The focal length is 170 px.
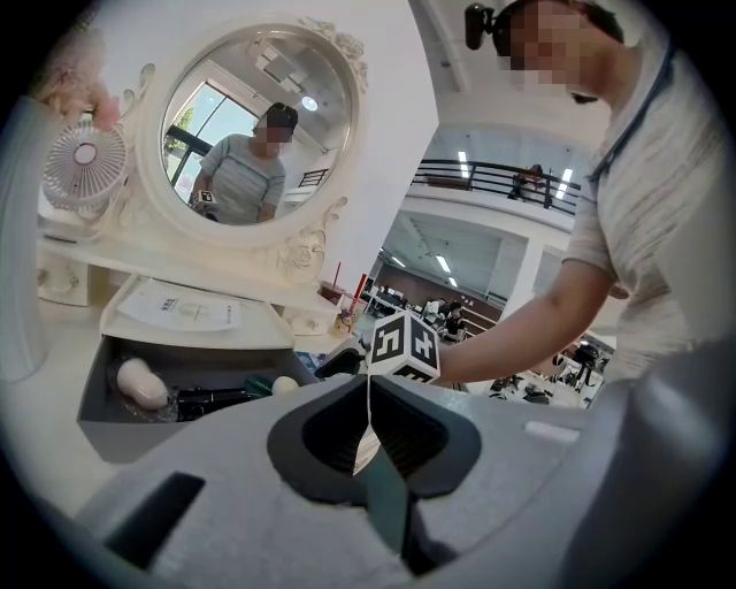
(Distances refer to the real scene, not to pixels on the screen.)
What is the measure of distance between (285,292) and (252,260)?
0.118 m

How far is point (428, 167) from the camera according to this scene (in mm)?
2956

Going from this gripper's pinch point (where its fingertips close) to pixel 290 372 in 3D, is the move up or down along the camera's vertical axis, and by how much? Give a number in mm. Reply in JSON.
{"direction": "down", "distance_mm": 70}

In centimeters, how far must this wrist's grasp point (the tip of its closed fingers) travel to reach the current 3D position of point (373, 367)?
9.0

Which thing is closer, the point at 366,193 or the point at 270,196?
the point at 270,196

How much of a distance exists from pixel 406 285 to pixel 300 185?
16.931 feet

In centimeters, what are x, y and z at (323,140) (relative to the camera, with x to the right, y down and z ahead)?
(-13.2, -44.1, 40.8)

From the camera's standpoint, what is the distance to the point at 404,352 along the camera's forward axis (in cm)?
17.0

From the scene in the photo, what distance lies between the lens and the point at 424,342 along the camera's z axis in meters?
0.197

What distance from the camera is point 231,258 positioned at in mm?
339

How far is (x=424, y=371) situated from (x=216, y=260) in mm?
452

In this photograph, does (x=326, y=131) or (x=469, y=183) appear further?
(x=469, y=183)

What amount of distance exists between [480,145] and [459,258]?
261.1cm

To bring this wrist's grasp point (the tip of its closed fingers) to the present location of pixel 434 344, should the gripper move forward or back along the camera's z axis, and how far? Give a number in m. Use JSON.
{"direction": "forward", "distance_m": 0.099}

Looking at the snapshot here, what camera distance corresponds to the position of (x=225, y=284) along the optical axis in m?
0.285

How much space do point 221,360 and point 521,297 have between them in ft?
8.306

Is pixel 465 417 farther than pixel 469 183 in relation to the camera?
No

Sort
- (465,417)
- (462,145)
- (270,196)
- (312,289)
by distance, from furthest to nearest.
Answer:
(462,145) > (312,289) > (270,196) > (465,417)

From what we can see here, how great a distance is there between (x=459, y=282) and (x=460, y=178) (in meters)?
3.117

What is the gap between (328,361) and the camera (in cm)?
28.1

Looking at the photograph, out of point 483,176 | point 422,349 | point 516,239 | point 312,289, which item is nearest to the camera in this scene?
point 422,349

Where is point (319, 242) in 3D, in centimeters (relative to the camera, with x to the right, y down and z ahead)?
(-15.1, -14.8, 50.8)

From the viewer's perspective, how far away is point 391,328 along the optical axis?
0.687ft

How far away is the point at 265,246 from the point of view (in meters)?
0.392

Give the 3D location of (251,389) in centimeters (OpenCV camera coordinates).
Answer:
(-14.6, 12.3, 17.5)

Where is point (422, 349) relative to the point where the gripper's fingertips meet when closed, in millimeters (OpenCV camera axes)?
(53, 13, 77)

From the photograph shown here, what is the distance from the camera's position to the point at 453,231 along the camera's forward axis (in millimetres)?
3129
